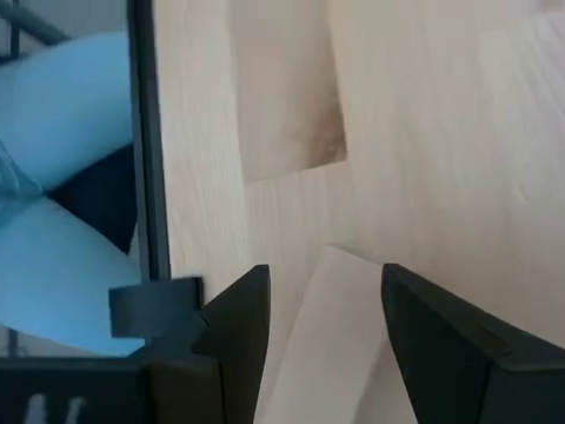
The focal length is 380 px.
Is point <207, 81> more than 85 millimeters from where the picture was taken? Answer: Yes
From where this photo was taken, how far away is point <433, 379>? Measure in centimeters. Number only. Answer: 7.4
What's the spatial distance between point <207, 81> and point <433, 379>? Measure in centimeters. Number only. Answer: 15.1
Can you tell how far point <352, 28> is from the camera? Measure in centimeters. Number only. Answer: 14.4
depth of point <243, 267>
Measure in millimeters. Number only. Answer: 157
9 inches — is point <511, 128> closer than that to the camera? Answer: Yes
